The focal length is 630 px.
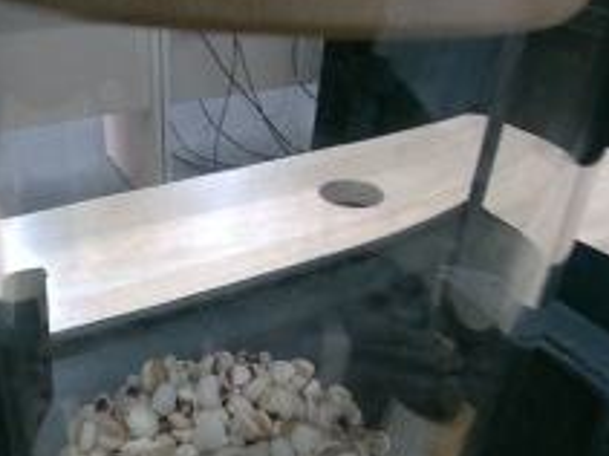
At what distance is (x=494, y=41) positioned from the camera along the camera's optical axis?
56 millimetres

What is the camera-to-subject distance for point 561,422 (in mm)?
79

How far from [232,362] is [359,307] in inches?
0.53

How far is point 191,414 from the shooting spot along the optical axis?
2.50 inches

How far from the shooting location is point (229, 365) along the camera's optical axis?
62 millimetres

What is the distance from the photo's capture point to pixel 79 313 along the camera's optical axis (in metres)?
0.061

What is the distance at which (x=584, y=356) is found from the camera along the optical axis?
0.261ft

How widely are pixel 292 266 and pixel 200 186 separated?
0.038ft

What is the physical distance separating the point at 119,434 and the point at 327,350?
0.080 feet

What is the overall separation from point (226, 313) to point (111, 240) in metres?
0.013

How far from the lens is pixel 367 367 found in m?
0.065

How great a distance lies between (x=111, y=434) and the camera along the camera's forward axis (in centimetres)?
6.5

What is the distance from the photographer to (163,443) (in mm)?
65

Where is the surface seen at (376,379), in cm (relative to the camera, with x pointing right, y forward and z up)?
(0.7, 6.6, -1.6)

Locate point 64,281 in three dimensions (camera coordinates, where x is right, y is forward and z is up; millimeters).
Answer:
(-24, 60, -5)

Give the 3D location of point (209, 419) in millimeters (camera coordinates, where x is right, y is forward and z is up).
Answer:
(-10, 64, -20)
